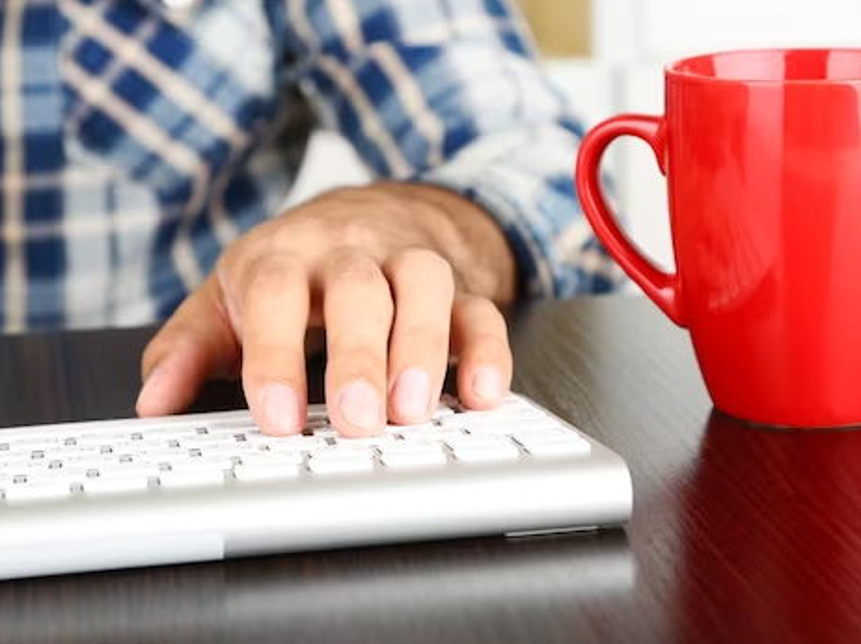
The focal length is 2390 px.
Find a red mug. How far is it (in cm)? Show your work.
Position in the image: (796, 224)
Edge pixels: (781, 49), (807, 425)
Apparent size = √((807 − 781)² + (425 − 49)²) = 377 px
True size ≈ 10.5 cm
Distance from the camera = focal length × true size / apparent size = 2390 × 10.5 / 377 = 66.6 cm
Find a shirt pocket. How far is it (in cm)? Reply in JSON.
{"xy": [164, 45], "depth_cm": 117.9}
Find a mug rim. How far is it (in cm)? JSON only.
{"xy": [748, 80], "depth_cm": 65.4}
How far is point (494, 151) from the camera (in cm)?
105.2
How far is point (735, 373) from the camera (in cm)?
68.8
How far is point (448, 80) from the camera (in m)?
1.114
